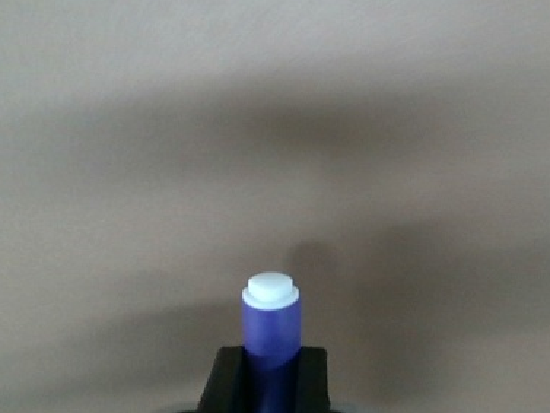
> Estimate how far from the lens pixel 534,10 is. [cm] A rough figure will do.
16 cm
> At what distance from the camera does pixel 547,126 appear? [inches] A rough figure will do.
7 in
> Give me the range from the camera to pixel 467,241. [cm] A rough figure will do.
18 cm
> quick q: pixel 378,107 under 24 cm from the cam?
Yep
